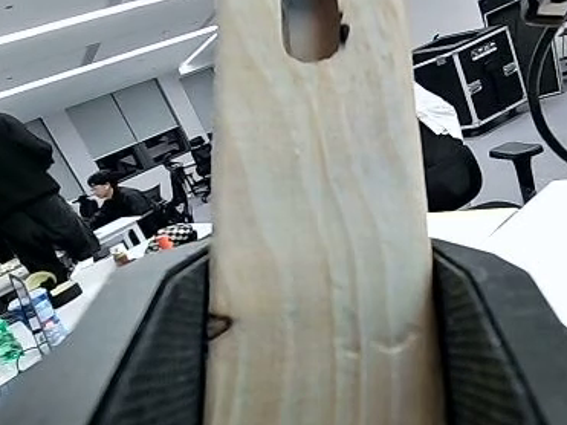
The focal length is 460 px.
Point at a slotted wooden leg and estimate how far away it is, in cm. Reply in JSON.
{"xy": [321, 129], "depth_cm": 8.7}
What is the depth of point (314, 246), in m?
0.08
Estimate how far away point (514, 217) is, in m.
0.78
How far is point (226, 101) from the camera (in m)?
0.09
